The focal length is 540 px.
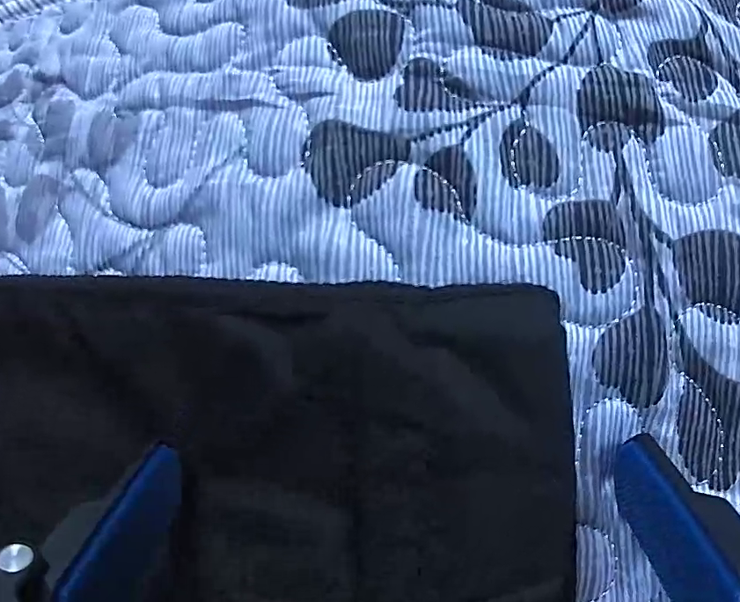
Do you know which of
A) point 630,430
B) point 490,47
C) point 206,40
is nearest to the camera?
point 630,430

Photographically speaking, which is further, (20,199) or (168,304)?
(20,199)

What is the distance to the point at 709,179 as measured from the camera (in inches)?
4.08

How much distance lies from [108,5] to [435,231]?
14.7 cm

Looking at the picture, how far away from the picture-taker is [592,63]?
0.115 meters

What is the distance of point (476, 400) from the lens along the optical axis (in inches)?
4.24

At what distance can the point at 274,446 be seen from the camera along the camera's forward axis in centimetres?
11.5

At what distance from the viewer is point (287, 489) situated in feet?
0.370

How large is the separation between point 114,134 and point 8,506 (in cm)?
11.6

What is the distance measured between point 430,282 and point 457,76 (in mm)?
52

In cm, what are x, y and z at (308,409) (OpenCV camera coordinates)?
(-1.3, 2.3, 11.5)

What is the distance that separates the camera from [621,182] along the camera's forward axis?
11.0 cm

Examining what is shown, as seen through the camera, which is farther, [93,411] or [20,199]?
[20,199]

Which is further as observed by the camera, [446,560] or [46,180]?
[46,180]

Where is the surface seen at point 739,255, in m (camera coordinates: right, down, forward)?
(0.082, -0.010, 0.099)

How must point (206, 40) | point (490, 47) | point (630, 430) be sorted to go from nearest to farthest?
point (630, 430)
point (490, 47)
point (206, 40)

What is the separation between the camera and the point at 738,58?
0.343 feet

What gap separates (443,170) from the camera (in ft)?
0.391

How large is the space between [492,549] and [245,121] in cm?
11.8

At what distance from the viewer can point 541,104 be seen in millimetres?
116

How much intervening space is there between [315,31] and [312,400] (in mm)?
96

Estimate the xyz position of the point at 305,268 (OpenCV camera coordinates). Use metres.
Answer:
(-0.015, -0.007, 0.123)

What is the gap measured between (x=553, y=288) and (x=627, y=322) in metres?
0.018
